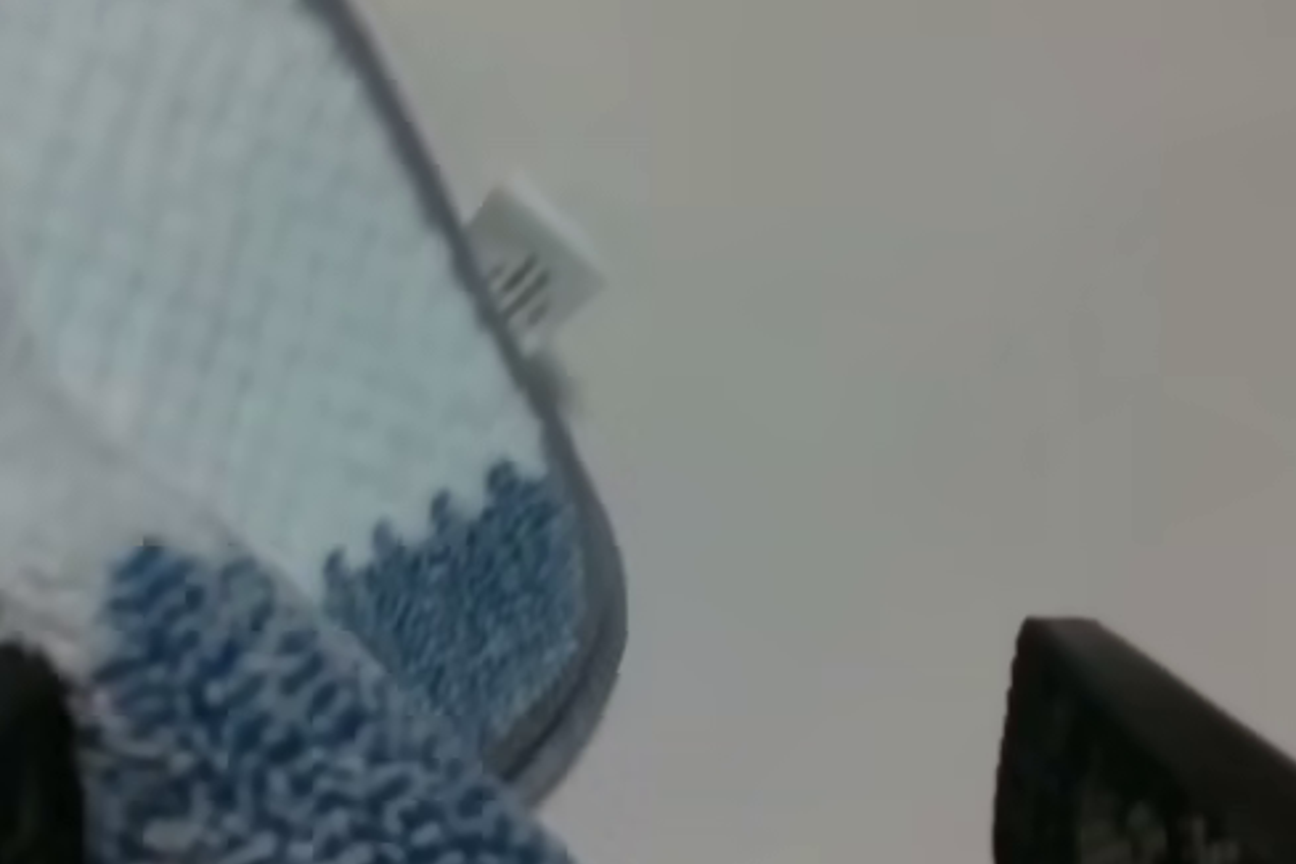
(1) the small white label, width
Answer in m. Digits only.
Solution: 0.020
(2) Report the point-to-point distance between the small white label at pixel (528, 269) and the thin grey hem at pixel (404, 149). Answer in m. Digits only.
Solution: 0.023
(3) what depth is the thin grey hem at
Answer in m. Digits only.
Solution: 0.217
